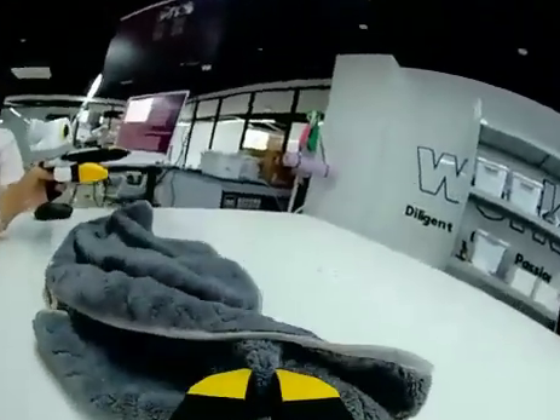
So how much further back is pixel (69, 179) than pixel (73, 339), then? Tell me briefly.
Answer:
18.8 centimetres behind.
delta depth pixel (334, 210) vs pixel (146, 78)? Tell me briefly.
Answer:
Approximately 214.1 centimetres.
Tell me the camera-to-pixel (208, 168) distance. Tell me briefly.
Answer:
That's 260.3 centimetres.
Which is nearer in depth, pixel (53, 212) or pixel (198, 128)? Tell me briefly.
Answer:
Should be pixel (53, 212).
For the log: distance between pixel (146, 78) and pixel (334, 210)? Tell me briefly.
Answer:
About 243.2 centimetres, straight-line.
